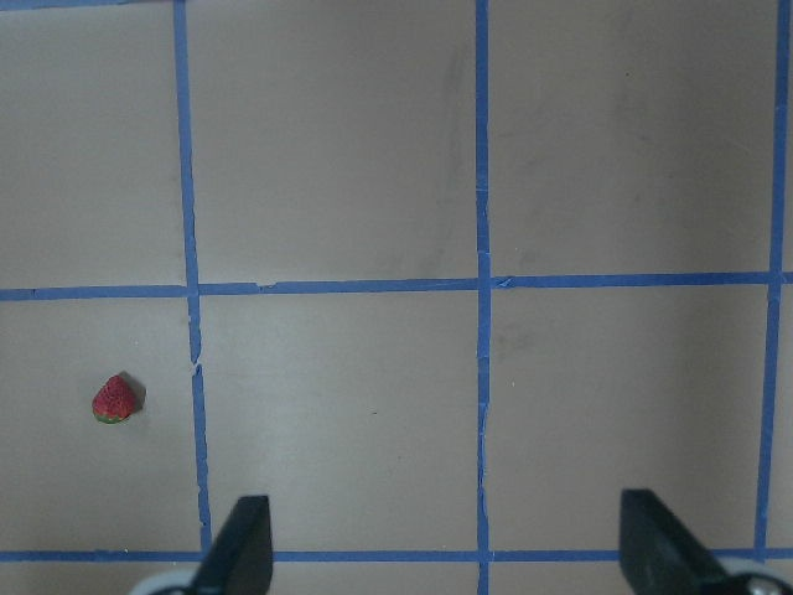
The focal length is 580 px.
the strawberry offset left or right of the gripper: Left: 0.25 metres.
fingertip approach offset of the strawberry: 0.30 metres.
